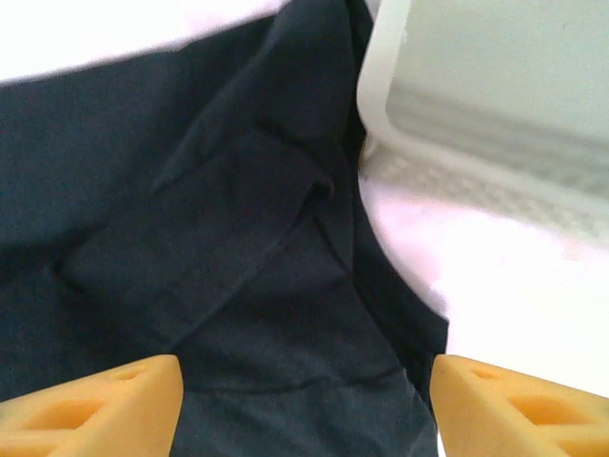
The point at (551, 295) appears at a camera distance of 21 cm.
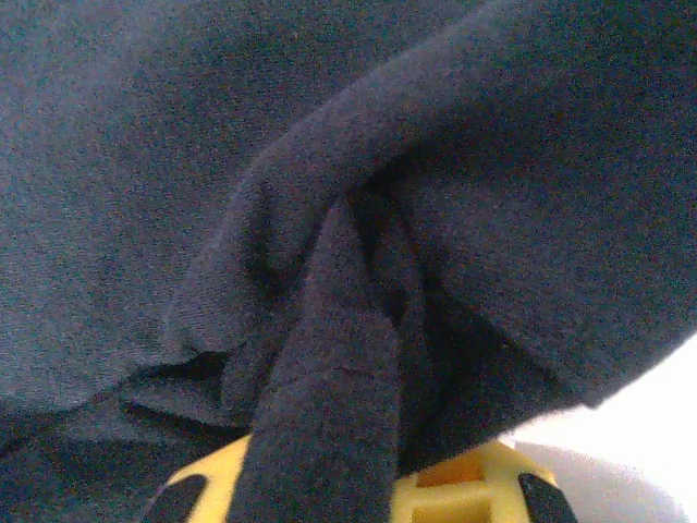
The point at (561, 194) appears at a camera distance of 8 cm.
